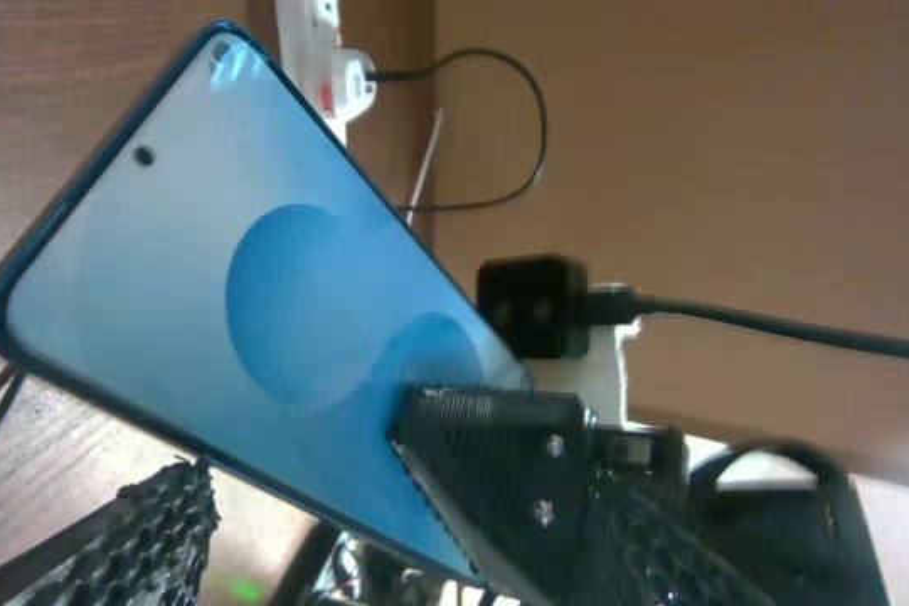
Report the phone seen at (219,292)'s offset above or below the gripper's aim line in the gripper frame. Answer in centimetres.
3.0 cm up.
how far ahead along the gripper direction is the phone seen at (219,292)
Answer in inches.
0.8 in.
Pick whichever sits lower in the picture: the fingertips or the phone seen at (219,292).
The fingertips.
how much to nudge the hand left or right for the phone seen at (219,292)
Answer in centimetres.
3.5 cm to the left.
